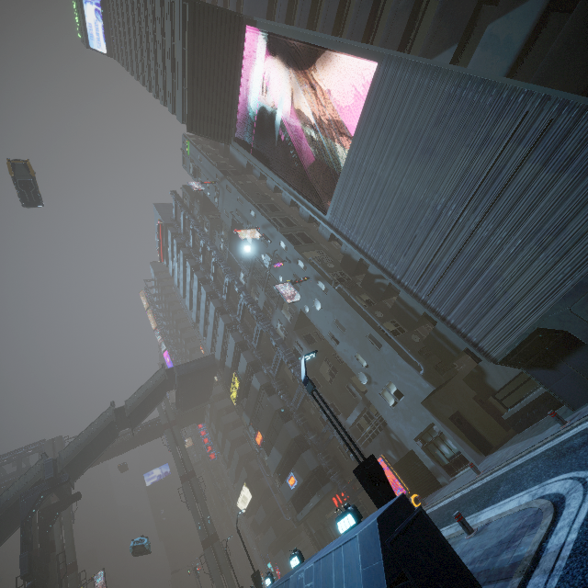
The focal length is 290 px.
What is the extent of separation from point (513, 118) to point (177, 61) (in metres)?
28.4

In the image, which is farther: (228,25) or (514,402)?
(228,25)

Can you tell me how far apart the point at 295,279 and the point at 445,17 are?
675 inches

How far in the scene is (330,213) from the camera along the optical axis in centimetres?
1900

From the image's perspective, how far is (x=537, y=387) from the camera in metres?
14.6

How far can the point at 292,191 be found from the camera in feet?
71.2

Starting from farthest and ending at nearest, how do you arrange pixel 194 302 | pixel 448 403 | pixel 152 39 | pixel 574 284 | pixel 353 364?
pixel 194 302 → pixel 152 39 → pixel 353 364 → pixel 448 403 → pixel 574 284

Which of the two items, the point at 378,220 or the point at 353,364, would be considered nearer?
the point at 378,220

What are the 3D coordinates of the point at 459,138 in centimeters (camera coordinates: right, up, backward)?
(680, 639, -1205)

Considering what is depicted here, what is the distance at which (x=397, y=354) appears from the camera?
18.8m

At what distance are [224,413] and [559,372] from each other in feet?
172

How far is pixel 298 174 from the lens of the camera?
1495 inches

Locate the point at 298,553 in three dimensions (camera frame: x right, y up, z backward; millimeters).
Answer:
(163, -10235, -11594)

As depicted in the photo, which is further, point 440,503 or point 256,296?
point 256,296

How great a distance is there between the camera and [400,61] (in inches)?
527

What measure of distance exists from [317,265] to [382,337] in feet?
26.5

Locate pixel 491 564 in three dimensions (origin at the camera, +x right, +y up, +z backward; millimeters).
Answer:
(4251, -5809, -6312)

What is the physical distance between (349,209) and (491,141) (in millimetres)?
7684

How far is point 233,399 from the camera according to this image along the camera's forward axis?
37.2m

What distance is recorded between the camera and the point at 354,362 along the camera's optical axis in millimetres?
22297

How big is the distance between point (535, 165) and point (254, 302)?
972 inches

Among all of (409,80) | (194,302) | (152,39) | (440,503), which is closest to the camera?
(409,80)

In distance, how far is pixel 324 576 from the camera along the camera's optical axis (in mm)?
7137
